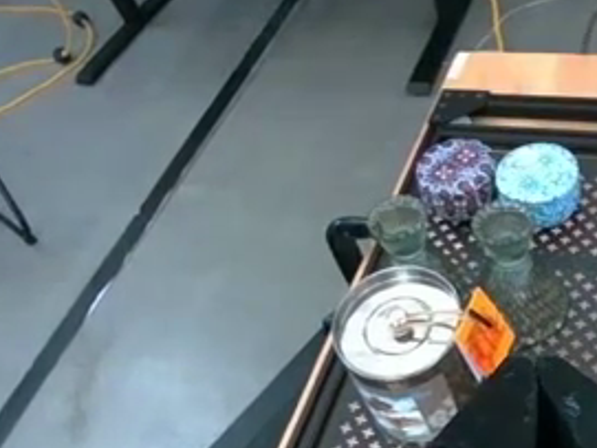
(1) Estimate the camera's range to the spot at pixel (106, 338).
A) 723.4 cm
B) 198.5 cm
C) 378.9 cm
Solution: B)
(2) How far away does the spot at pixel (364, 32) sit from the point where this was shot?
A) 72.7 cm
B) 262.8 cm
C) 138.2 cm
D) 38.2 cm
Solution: B)
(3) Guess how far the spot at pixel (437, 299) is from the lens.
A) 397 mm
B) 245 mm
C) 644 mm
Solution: A)
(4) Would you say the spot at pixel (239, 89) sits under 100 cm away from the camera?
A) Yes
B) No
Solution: B)
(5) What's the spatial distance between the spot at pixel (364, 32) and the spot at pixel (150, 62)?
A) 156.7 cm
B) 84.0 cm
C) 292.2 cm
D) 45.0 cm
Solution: B)
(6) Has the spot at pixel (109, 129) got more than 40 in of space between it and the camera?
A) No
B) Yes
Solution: B)
